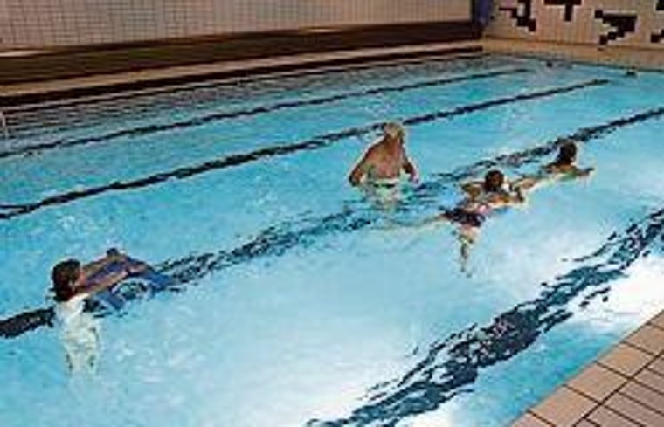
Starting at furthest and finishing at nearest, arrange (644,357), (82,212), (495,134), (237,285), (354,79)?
(354,79), (495,134), (82,212), (237,285), (644,357)

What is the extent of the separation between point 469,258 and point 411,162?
2.02m

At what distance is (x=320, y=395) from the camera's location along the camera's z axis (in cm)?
307

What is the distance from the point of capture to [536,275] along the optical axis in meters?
4.19

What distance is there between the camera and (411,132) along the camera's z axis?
24.0 feet

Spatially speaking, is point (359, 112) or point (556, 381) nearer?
point (556, 381)

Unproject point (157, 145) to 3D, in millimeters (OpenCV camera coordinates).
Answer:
(-1666, -651, 6648)

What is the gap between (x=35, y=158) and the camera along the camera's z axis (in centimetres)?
618

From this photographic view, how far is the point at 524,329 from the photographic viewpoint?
11.6ft

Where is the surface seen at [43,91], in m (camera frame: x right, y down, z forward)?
(-3.28, -1.39, 7.91)

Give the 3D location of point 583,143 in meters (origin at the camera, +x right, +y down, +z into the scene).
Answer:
(2.49, -0.69, 6.91)

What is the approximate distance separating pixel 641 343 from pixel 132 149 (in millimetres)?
4869

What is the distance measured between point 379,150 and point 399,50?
7.70 meters

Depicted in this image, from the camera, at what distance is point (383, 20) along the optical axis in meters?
12.6

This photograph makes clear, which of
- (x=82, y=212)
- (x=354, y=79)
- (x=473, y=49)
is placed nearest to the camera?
(x=82, y=212)

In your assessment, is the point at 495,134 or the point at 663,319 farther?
the point at 495,134

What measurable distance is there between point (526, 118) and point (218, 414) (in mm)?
6035

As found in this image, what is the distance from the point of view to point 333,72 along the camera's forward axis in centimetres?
1043

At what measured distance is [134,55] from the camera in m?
9.36

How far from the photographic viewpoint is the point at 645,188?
18.8 feet

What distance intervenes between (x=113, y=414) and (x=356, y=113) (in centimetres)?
560

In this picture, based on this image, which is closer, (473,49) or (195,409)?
(195,409)

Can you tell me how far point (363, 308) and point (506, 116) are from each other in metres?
4.95
